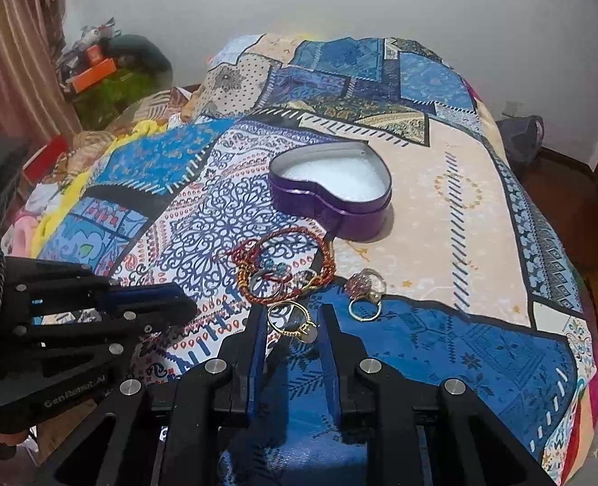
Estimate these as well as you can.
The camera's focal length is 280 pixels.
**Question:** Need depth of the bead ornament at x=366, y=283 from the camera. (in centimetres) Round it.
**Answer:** About 17 cm

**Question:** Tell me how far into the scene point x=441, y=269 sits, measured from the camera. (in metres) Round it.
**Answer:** About 0.18 m

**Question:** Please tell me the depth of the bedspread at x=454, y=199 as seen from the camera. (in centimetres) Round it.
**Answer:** About 24 cm

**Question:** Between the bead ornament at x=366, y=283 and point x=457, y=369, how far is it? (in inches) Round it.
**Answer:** About 3 in

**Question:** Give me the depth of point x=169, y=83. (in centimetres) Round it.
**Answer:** About 155 cm

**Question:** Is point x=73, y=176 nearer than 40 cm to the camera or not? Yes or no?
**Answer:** No

